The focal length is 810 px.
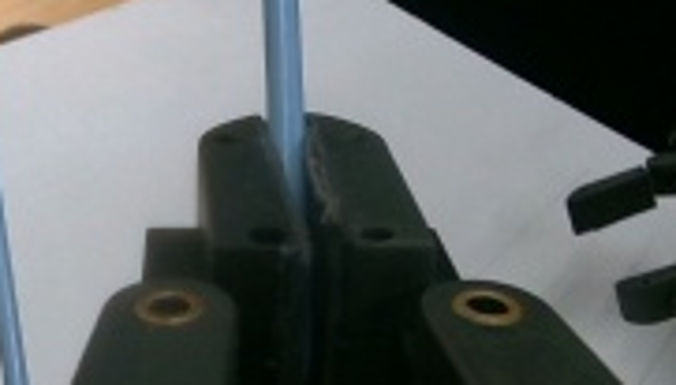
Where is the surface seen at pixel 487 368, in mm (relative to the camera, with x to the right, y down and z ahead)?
(13, 15, 72)

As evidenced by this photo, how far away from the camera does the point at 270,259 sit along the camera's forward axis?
3.34 inches

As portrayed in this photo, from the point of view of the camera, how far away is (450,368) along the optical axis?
2.86 inches

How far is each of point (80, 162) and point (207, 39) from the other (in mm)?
160

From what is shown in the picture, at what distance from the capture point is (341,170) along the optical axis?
4.01 inches

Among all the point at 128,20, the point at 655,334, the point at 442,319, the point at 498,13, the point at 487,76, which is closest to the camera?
the point at 442,319

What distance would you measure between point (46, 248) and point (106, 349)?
31.5cm

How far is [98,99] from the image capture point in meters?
0.46

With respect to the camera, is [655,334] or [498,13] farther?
[498,13]

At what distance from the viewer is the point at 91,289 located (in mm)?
353

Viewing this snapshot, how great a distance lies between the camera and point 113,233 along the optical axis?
0.38m

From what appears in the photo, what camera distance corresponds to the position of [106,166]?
1.372ft

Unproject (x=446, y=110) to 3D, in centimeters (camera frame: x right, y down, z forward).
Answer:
(6.8, -5.3, 55.3)

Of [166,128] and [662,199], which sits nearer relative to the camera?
[166,128]

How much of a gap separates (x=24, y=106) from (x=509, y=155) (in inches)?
11.69

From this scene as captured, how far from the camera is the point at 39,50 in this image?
18.94 inches

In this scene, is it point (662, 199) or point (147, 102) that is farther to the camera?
point (662, 199)

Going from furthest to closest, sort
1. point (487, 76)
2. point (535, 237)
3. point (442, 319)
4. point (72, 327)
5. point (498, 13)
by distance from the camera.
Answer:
point (498, 13)
point (487, 76)
point (535, 237)
point (72, 327)
point (442, 319)

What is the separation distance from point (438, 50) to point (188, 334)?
0.56m

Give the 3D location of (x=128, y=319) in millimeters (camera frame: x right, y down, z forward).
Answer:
(-20, 12, 75)

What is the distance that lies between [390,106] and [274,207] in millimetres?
450

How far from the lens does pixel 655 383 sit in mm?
412

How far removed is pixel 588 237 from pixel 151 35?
0.972ft
